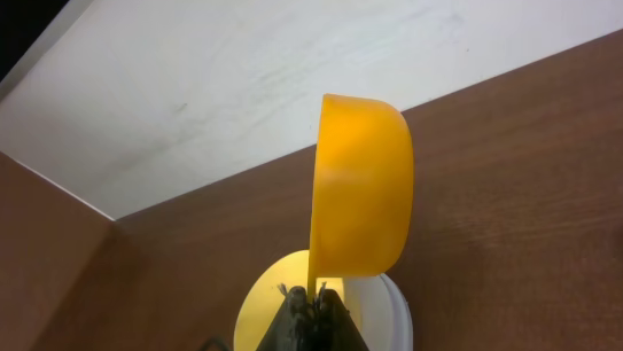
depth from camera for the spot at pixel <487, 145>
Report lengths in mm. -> Its depth is about 418 mm.
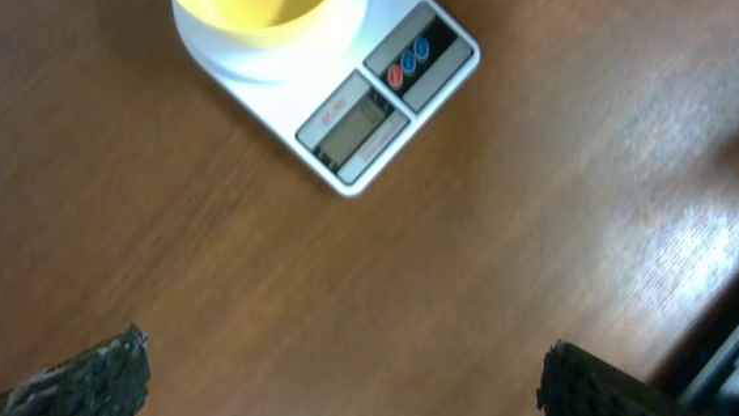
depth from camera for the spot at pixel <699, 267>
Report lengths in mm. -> Its depth is about 326 mm.
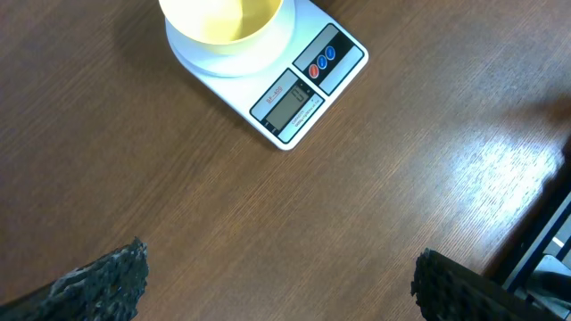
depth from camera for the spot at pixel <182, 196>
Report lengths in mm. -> Its depth is about 323 mm.
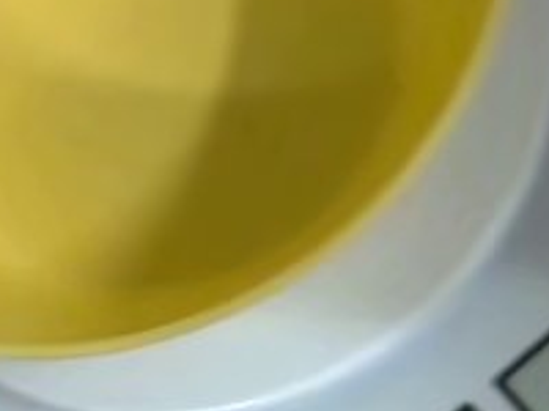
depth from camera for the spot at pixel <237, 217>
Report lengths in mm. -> Its depth is about 152 mm.
